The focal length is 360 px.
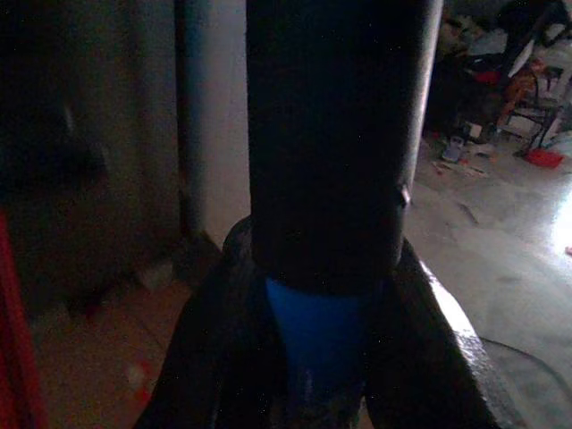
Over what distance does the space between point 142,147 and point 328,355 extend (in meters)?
0.905

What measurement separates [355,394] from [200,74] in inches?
40.12

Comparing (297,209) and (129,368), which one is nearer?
(297,209)

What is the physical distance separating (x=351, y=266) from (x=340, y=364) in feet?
0.070

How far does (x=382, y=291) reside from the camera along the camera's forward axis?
0.065 m

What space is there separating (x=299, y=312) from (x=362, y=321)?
0.038ft

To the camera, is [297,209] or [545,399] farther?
[545,399]

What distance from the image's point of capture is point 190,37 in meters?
0.961

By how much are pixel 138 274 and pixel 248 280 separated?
1042 mm

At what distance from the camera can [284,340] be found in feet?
0.214

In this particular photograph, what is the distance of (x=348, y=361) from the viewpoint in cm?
6.7

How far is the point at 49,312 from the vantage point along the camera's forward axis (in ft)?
2.854

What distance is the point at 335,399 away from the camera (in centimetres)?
7.1

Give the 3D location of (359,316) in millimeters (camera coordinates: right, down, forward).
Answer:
(13, 19, 63)

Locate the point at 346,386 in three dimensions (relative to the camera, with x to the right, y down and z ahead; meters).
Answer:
(0.012, 0.035, 0.070)

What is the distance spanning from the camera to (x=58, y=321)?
89.8 cm

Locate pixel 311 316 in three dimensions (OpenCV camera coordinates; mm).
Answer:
(5, 18, 61)

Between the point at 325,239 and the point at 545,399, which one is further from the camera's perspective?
the point at 545,399

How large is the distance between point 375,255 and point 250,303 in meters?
0.022

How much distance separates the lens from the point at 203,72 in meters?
0.974

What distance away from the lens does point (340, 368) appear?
0.222 ft
